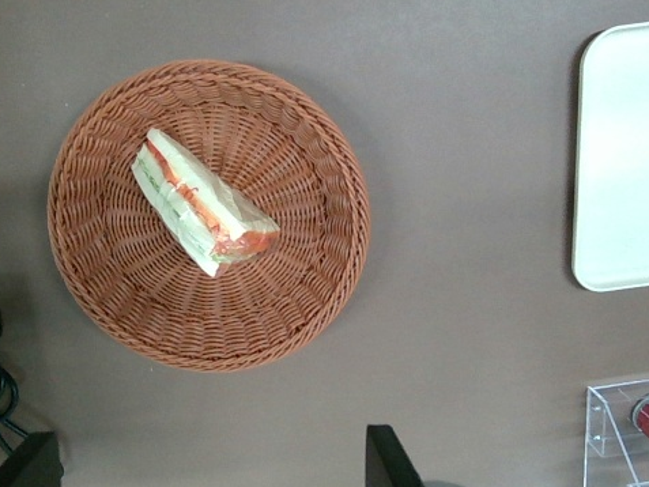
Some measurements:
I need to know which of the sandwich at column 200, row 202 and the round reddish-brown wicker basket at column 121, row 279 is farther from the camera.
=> round reddish-brown wicker basket
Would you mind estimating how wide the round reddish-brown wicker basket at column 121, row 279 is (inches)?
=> 11.4
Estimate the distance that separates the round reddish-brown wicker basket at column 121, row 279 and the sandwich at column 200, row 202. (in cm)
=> 16.3
